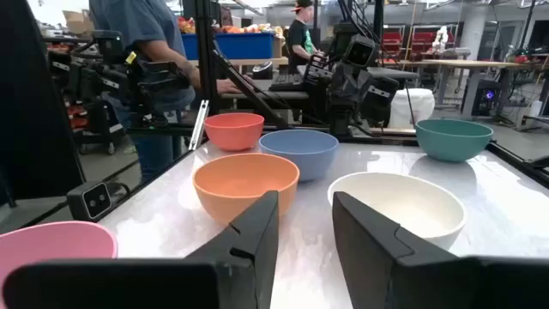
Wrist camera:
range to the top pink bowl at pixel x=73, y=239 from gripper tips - 0.292 metres.
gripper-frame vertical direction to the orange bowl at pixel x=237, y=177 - Down.
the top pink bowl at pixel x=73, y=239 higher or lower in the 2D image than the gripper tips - Lower.
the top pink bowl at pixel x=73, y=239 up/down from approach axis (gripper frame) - Down by 0.124 metres.
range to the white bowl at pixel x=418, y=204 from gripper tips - 0.312 metres.
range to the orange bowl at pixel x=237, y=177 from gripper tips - 0.379 metres.
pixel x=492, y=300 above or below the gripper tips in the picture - Below.
